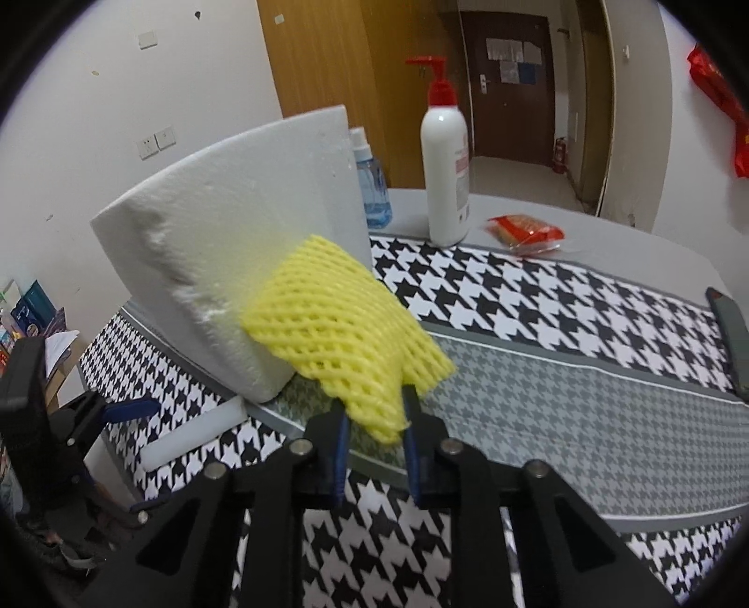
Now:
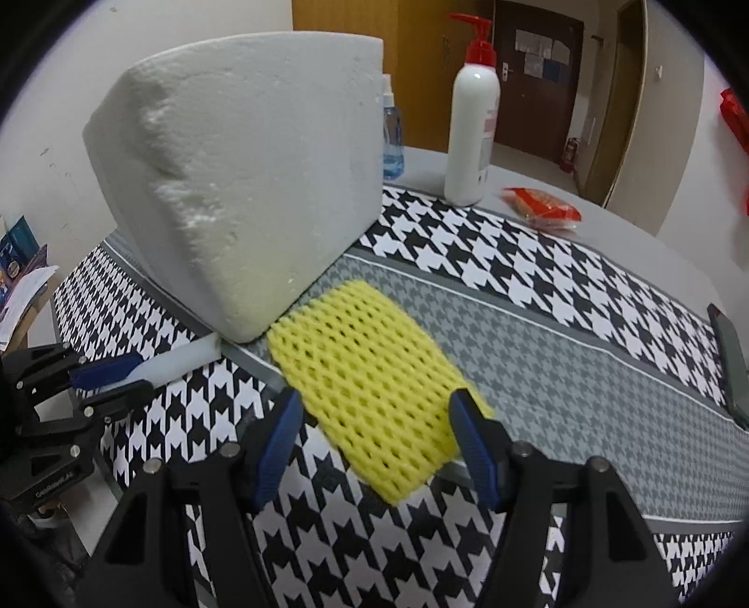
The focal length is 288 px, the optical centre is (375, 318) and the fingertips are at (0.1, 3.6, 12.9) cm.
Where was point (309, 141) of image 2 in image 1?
[292, 226]
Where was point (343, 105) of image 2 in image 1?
[319, 182]
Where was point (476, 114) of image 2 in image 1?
[445, 158]
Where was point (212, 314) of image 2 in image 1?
[234, 381]
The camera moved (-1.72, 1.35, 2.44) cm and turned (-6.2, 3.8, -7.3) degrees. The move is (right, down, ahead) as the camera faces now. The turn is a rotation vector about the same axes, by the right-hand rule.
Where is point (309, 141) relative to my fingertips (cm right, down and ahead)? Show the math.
Same point in image 1: (292, 226)
Lens distortion: too large to triangulate
Depth ≈ 12.5 cm
Right of the camera ≈ -3.4 cm
Down from the camera ≈ -9.1 cm
Offset = (right, down, depth) - fingertips = (-3.4, -9.1, 12.5) - (0.1, 3.6, 12.9) = (-3.5, -12.7, -0.4) cm
Between the fingers? no
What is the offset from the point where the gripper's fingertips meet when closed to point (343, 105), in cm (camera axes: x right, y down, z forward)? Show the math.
Same point in image 1: (319, 182)
Lens distortion: significant, but it mostly cancels in the depth
Without the rotation = (319, 182) rotated by (6.2, -3.8, 7.3) degrees = (316, 132)
Disparity in x = 316 - 343 = -27 px
Pixels from centre = 316 - 375 = -59 px
Depth = (focal length × move right - pixels from centre × move ahead) / disparity = (288 × (-1.72) - (-59) × 2.44) / (-27) = (-495.36 - (-143.96)) / (-27) = -351.4 / (-27) = 13.0 cm
Right of the camera ≈ -1.8 cm
Down from the camera ≈ -12.2 cm
Offset = (right, down, depth) - fingertips = (-1.8, -12.2, 13.0) - (0.1, 3.6, 12.9) = (-1.9, -15.8, 0.1) cm
Between the fingers? no
